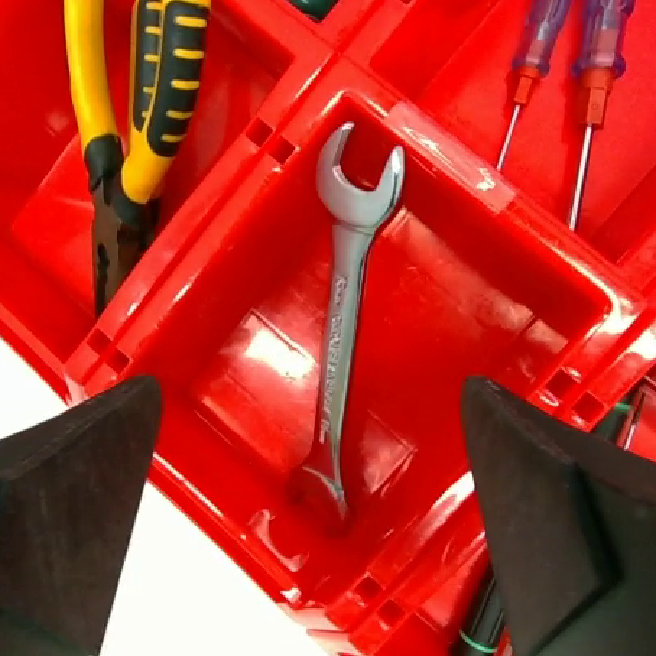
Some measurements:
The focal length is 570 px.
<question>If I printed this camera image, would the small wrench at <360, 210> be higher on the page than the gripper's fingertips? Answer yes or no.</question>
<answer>Yes</answer>
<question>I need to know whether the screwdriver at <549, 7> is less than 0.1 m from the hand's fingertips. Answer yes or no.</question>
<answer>No</answer>
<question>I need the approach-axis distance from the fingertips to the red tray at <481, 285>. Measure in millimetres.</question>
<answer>About 84 mm</answer>
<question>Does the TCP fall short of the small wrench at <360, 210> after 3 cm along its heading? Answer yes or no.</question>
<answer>Yes</answer>
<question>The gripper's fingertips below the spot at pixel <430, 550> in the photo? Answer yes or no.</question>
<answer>No</answer>
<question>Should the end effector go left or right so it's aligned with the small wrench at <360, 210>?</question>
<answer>Right</answer>
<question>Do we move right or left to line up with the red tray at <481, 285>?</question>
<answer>Right</answer>
